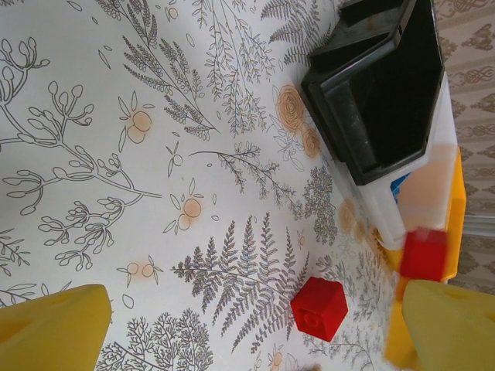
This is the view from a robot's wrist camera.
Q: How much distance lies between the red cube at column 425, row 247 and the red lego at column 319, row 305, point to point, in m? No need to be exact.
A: Somewhere around 0.10 m.
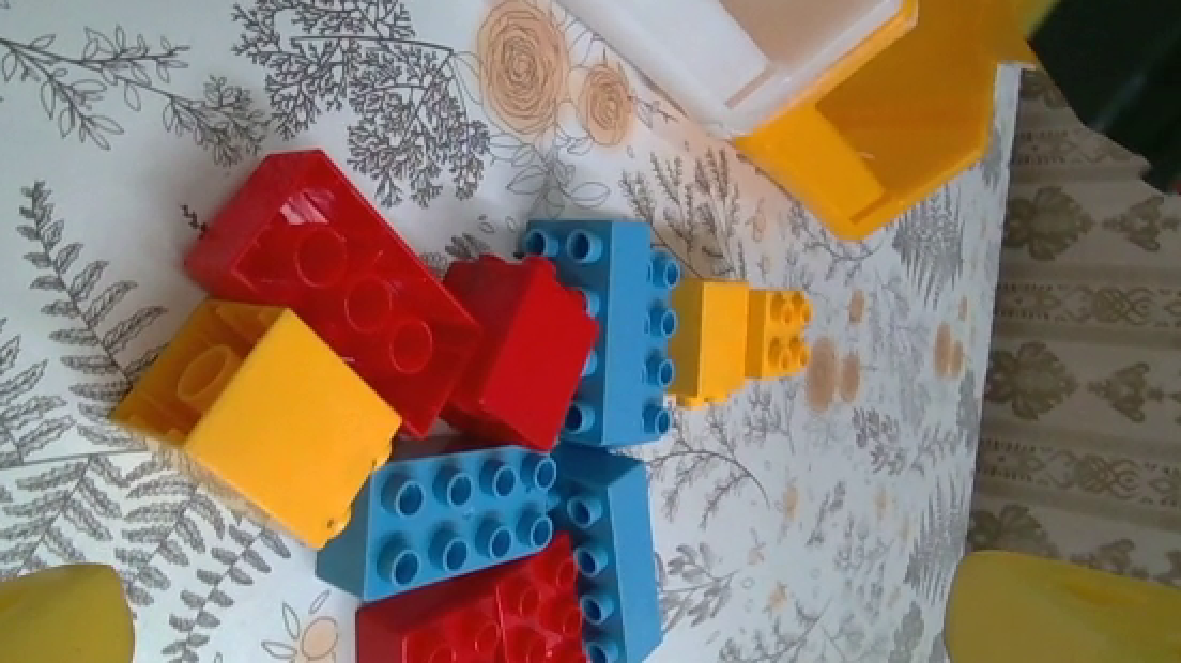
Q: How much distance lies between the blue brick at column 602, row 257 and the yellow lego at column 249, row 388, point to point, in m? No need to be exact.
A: Somewhere around 0.11 m.
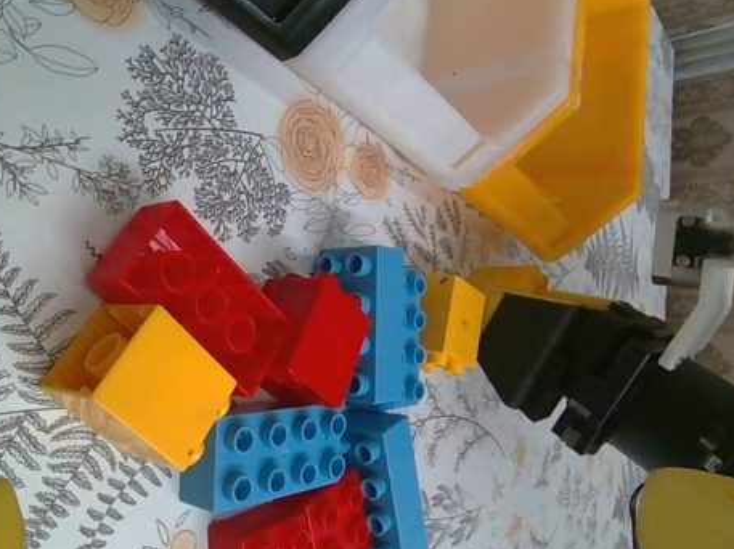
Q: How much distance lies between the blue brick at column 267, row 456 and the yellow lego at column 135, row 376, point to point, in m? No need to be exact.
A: Somewhere around 0.07 m.
